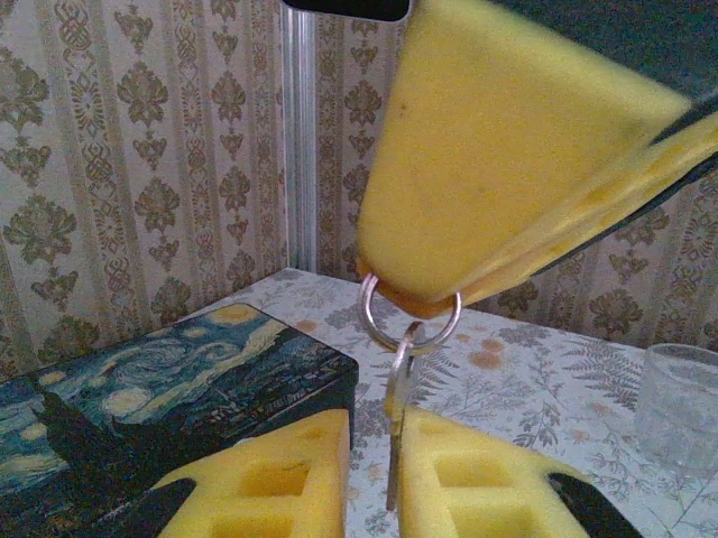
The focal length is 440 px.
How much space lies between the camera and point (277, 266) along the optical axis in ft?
2.683

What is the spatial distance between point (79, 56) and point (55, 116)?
0.225 ft

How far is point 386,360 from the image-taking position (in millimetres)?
529

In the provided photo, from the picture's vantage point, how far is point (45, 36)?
16.70 inches

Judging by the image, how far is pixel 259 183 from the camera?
735mm

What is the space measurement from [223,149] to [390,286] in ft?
2.132

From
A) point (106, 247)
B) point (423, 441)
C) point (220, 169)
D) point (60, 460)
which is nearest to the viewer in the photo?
point (423, 441)

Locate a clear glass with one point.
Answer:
[680,404]

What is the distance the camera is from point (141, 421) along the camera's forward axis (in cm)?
29.0

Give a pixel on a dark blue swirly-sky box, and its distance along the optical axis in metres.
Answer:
(168, 382), 0.332 metres

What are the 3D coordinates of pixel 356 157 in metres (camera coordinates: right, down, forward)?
(-0.012, -0.193, 0.753)

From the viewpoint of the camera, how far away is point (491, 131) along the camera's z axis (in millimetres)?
51

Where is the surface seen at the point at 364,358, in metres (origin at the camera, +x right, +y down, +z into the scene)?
(0.001, 0.108, 0.533)

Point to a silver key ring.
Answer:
[411,325]

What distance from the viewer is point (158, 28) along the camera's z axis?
52.4 cm

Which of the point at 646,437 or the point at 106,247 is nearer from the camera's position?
the point at 646,437

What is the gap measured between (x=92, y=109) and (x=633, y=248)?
691mm

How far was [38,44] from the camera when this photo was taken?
0.420m

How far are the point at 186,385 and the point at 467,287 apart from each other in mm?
317

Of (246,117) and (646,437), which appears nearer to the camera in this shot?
(646,437)
